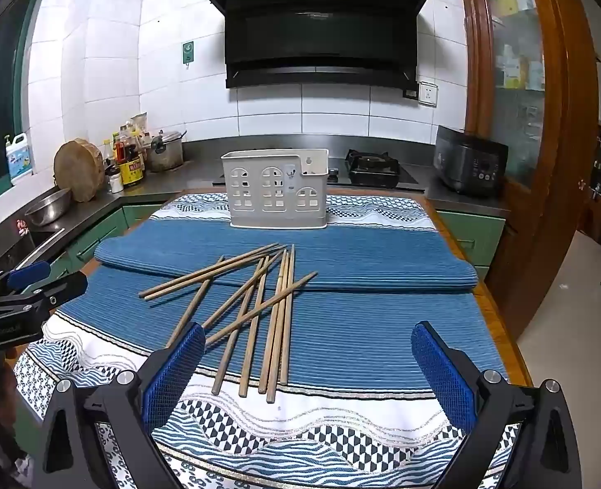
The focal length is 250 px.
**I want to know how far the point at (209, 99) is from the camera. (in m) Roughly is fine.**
1.12 m.

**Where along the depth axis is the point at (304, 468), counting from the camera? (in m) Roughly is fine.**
The point at (304, 468) sits about 0.15 m away.

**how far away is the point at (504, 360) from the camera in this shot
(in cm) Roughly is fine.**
It's about 21 cm away.

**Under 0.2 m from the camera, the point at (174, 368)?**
Yes

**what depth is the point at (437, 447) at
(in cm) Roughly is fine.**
Roughly 14 cm.

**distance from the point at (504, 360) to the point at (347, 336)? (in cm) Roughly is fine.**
About 20 cm.

